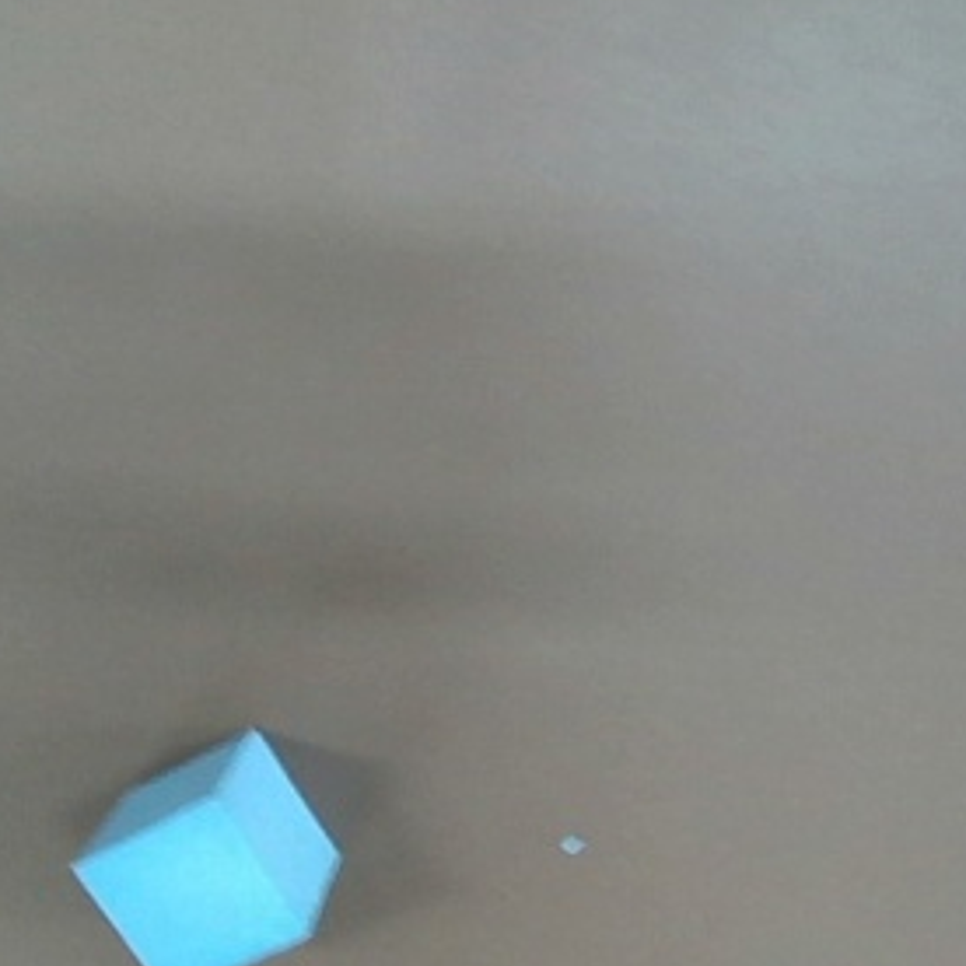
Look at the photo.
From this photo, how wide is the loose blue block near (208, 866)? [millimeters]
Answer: Width-wise, the loose blue block near (208, 866) comes in at 81 millimeters.
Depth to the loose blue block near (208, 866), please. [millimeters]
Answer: The z-distance from the camera to the loose blue block near (208, 866) is 461 millimeters.
